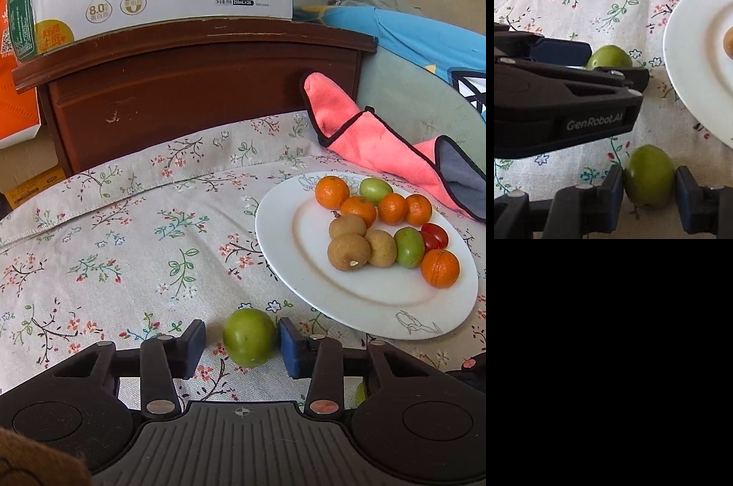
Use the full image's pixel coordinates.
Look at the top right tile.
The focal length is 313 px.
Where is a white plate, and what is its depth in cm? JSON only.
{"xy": [693, 78], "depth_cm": 19.6}
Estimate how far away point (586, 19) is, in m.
0.277
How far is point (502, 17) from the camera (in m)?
0.308
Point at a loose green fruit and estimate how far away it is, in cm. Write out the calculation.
Pixel: (610, 57)
Opposite edges: (591, 57), (630, 57)
Apparent size = 630 - 591 = 39 px
Real size ≈ 2.6 cm
Distance = focal length × real size / apparent size = 313 × 2.6 / 39 = 20.9 cm
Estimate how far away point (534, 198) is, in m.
0.180
